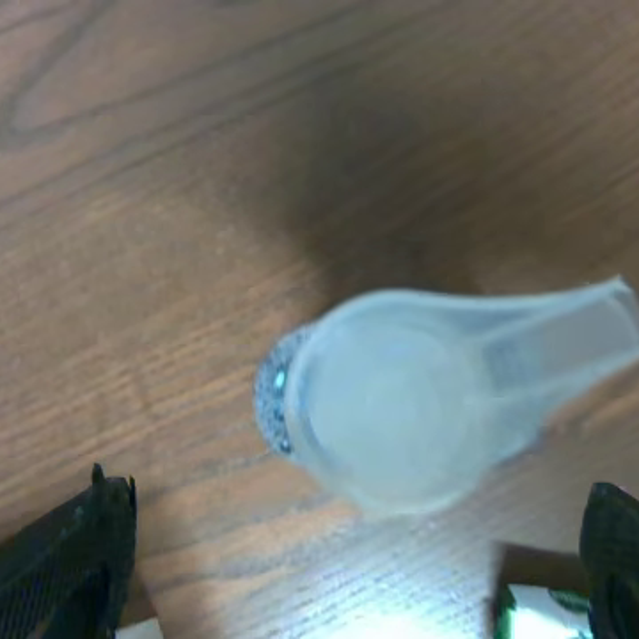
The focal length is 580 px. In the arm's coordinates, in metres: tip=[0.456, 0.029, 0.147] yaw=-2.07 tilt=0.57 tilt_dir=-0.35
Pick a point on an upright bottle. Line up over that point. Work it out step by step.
Upright bottle: pixel (416, 400)
Going straight down, the gripper lands at: (392, 447)
Gap right in the image ~ 0.010 m
Gap up in the image ~ 0.020 m
Image right, in the arm's axes = (cos(yaw), sin(yaw)) = (cos(-2.07), sin(-2.07)) = (-0.479, -0.878)
Image up, in the arm's axes = (-sin(yaw), cos(yaw)) = (0.878, -0.479)
Move = gap right * image right + gap up * image up = 0.010 * (-0.479, -0.878) + 0.020 * (0.878, -0.479) = (0.013, -0.018) m
Goal = tip + move = (0.456, 0.029) + (0.013, -0.018) = (0.469, 0.011) m
Length of the move = sqrt(0.013**2 + (-0.018)**2) = 0.022 m
Lined up before the move (within 0.02 m)? 0.022 >= 0.02, so no
